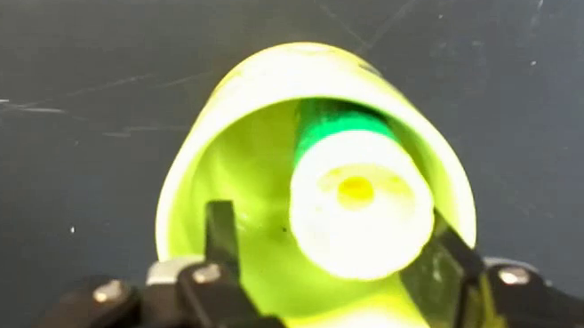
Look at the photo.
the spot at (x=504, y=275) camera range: 13.3cm
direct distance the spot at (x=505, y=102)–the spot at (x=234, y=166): 10.8cm
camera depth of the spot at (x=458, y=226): 17.8cm
